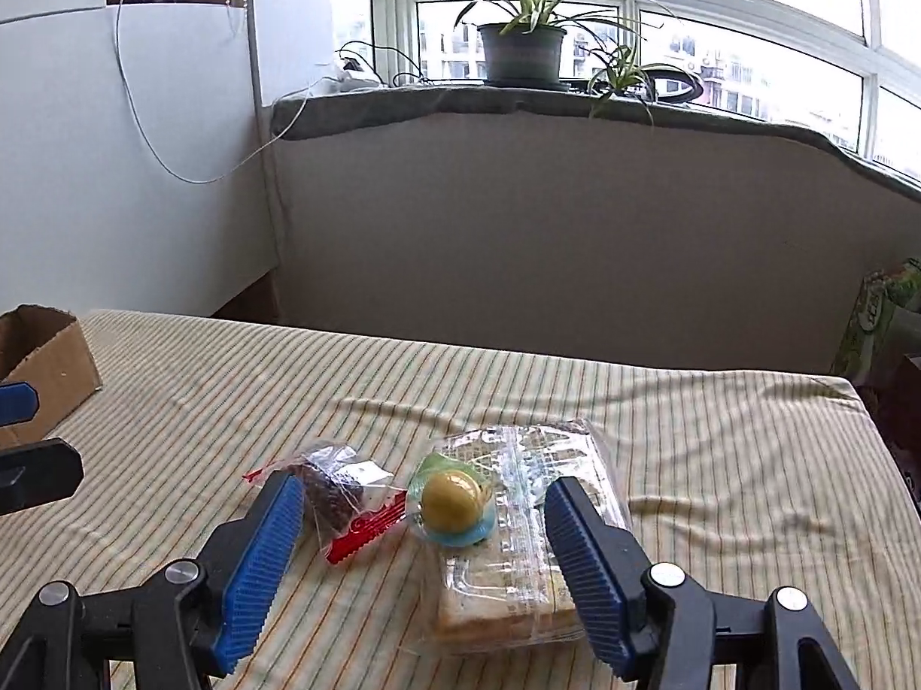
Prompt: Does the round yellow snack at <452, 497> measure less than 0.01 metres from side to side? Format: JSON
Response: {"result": false}

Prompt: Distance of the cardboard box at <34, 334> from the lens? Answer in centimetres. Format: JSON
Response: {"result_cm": 34.9}

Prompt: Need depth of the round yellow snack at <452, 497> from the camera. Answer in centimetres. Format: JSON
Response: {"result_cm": 17.7}

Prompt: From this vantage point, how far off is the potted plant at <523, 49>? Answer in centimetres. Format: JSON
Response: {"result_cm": 58.7}

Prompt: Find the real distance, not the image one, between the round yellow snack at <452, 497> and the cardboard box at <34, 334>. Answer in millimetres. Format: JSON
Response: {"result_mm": 445}

